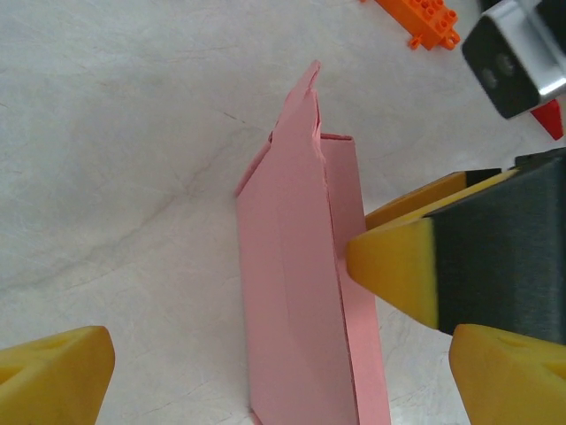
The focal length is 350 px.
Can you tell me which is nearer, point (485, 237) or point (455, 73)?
point (485, 237)

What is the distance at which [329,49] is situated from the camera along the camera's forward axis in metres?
0.299

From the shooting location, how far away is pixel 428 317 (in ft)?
0.344

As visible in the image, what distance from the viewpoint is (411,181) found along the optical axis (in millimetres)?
292

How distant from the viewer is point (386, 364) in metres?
0.254

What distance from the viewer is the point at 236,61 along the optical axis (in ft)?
0.903

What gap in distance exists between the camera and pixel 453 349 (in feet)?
0.304

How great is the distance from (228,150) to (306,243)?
150mm

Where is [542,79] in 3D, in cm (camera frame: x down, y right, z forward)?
(-4.9, 9.6, 12.5)

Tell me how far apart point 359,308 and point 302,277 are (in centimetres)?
3.2

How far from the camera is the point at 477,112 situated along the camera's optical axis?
1.067 feet

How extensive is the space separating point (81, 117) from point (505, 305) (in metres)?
0.261

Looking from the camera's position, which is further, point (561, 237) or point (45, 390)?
point (561, 237)

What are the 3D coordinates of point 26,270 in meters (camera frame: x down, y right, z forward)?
(0.035, -0.154, 0.211)

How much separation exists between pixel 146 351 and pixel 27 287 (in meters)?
0.082

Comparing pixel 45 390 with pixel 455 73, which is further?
pixel 455 73

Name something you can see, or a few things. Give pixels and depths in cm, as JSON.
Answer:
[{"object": "paper box", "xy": [301, 292], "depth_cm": 13.6}, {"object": "orange brick", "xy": [423, 19], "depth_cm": 30.8}]

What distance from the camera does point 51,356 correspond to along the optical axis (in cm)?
7.3
